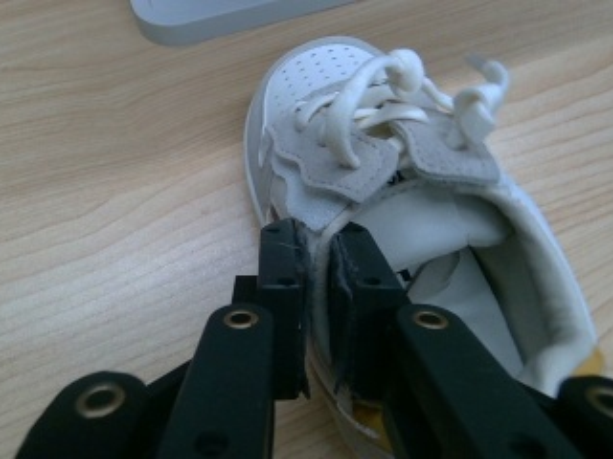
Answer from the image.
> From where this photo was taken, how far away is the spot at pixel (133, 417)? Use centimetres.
5.4 cm
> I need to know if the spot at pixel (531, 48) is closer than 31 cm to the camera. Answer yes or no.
yes
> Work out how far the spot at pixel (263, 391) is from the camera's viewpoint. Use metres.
0.056 m
